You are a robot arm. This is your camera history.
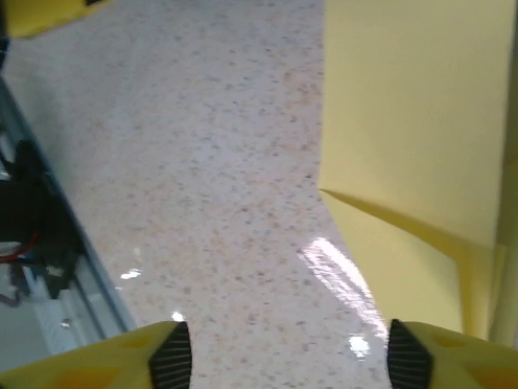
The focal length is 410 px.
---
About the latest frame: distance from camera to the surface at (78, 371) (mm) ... 72
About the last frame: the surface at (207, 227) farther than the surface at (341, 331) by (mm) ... 71
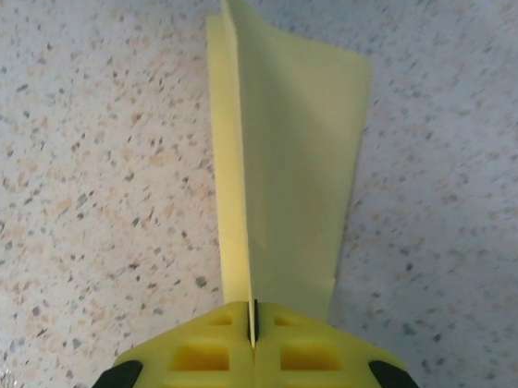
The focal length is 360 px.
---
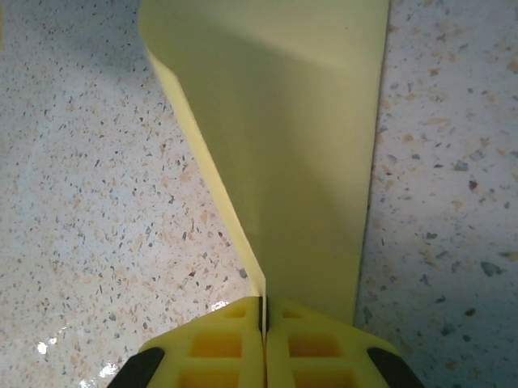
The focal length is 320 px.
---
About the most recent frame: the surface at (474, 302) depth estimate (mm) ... 77
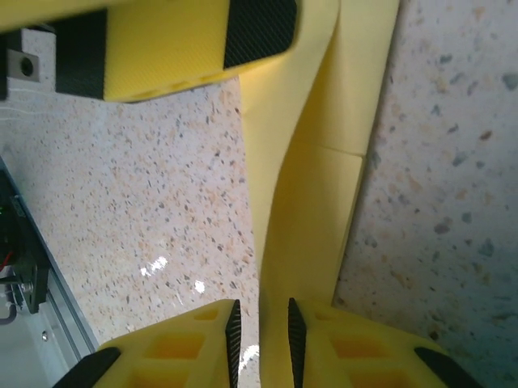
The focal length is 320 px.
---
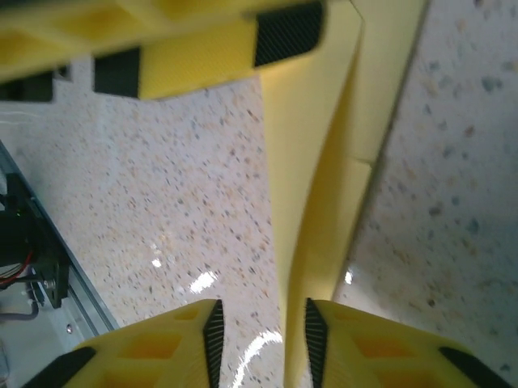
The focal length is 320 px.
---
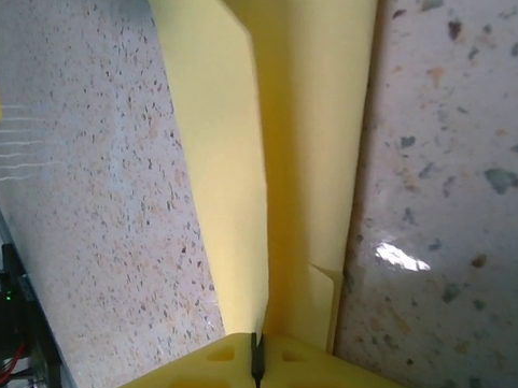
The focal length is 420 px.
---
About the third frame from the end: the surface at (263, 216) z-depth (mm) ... 112
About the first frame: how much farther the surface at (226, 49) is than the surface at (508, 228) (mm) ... 119
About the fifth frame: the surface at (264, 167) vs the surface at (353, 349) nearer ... surface at (353, 349)
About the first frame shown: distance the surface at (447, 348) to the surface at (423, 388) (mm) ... 8
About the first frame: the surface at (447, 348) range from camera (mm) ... 72
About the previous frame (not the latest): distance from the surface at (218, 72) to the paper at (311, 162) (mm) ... 44
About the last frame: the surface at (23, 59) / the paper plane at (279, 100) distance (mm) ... 273
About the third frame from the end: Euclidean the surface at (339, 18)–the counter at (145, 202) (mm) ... 127
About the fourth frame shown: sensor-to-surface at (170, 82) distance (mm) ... 98
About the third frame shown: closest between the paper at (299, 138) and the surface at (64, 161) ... paper at (299, 138)
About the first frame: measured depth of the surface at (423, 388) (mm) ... 70
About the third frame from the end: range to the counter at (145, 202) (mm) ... 168
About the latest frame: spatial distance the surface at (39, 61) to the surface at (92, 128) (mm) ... 100
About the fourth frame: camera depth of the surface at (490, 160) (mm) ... 69
